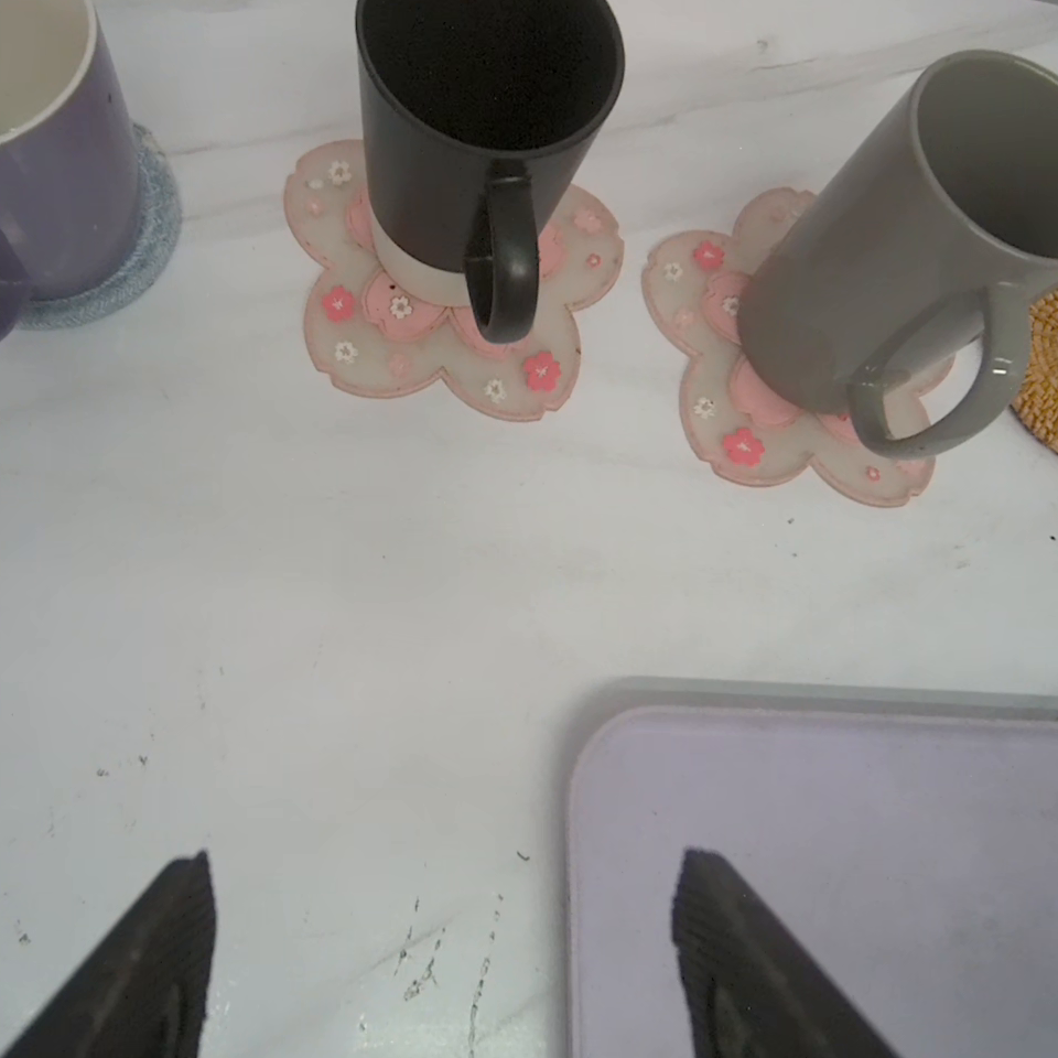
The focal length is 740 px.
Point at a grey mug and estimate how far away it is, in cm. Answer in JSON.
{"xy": [1000, 201], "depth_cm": 27.8}
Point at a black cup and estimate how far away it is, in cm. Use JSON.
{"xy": [485, 21], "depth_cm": 27.1}
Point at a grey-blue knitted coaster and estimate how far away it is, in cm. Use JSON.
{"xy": [140, 269], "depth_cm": 30.3}
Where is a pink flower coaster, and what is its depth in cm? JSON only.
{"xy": [389, 343], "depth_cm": 31.3}
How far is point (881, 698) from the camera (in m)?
0.298
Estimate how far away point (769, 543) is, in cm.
31.2
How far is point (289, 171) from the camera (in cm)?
33.2
